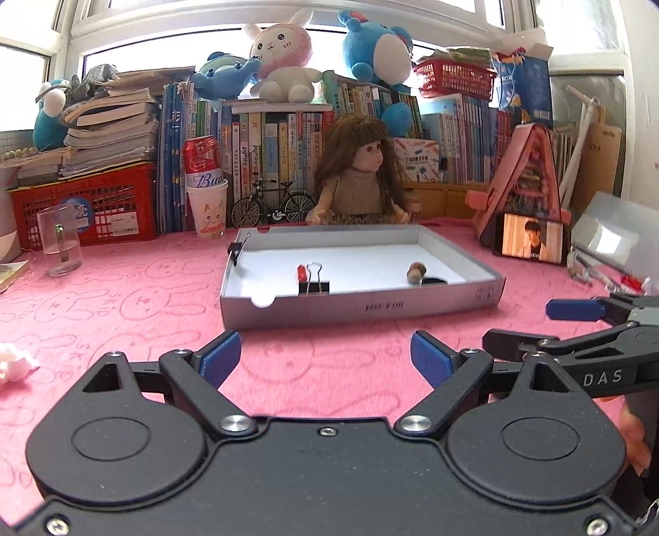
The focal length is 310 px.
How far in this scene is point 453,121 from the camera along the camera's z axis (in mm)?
634

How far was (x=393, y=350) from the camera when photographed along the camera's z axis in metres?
0.247

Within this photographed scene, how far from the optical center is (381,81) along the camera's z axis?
631 millimetres

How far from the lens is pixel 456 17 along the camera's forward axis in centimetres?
65.6

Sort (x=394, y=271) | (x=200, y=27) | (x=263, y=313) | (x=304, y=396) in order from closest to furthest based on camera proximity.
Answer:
(x=304, y=396), (x=263, y=313), (x=394, y=271), (x=200, y=27)

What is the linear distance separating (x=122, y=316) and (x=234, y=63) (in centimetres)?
55.9

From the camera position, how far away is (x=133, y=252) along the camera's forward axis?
45.4cm

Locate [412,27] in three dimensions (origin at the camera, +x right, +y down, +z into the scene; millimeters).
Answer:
(241, -664, 668)

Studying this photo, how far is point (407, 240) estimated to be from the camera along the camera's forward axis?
515 millimetres

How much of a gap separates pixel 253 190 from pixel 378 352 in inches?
18.23

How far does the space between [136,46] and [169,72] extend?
1.025 ft

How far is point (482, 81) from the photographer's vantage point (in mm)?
637

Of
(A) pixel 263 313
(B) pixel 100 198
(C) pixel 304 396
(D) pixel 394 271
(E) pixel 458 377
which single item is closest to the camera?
(E) pixel 458 377

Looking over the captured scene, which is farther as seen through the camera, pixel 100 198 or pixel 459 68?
pixel 459 68

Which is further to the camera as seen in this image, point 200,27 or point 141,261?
point 200,27

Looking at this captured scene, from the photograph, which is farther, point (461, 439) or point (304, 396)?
point (304, 396)

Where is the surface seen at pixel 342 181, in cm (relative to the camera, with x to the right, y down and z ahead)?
(2.7, -14.2, 54.5)

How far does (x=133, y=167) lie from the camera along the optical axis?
46.4 centimetres

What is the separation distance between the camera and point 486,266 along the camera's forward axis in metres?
0.343

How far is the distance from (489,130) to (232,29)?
739mm

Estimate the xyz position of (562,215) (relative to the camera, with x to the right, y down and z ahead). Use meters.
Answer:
(0.461, -0.086, 0.472)

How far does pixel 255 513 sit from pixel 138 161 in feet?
1.922

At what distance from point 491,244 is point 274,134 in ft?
1.583
